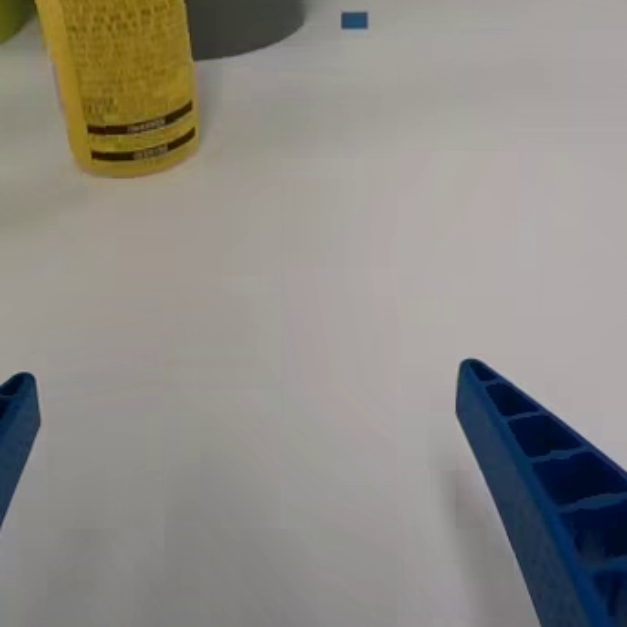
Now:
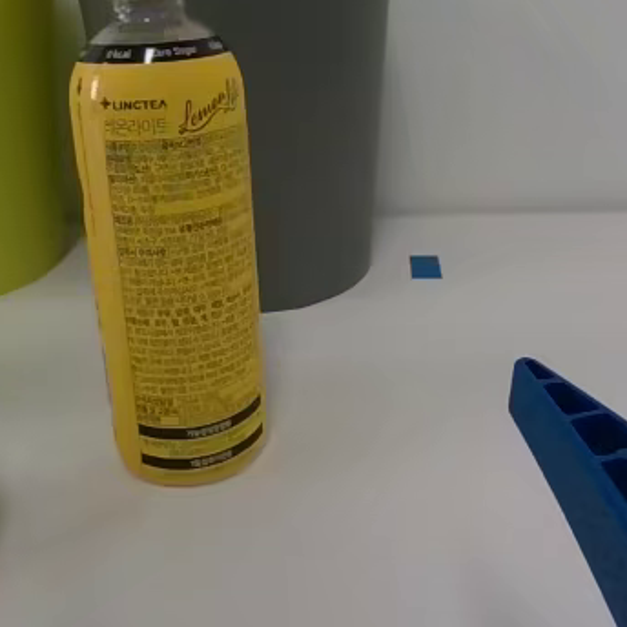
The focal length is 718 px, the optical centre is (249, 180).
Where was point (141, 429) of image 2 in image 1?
[88, 128]
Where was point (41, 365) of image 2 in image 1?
[2, 107]
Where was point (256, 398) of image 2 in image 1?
[187, 103]
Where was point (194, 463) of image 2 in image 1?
[135, 155]
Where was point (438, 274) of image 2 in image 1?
[366, 25]
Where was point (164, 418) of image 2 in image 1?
[107, 116]
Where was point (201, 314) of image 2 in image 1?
[131, 21]
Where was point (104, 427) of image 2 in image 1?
[61, 145]
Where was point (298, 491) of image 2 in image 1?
[224, 175]
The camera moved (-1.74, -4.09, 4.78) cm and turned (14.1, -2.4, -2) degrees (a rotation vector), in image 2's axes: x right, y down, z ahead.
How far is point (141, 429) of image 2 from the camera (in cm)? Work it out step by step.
Same point in image 1: (88, 128)
Lens distortion: small
With the camera's turn undone = (88, 128) rotated by (-14.1, 2.4, 2) degrees = (117, 301)
Parallax in y = 301 - 429 = -128 px
Pixels from centre = 301 - 180 = 121 px
Depth = (focal length * move down - pixels from centre * move ahead) / parallax = (718 * (-4.09) - 121 * 4.78) / (-128) = (-2936.62 - 578.38) / (-128) = -3515 / (-128) = 27.5 cm
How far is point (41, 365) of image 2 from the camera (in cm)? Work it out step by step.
Same point in image 1: (2, 107)
Lens distortion: small
With the camera's turn undone = (2, 107) rotated by (-14.1, 2.4, 2) degrees = (34, 276)
Parallax in y = 276 - 365 = -89 px
Pixels from centre = 276 - 180 = 96 px
Depth = (focal length * move down - pixels from centre * move ahead) / parallax = (718 * (-4.09) - 96 * 4.78) / (-89) = (-2936.62 - 458.88) / (-89) = -3395.5 / (-89) = 38.2 cm
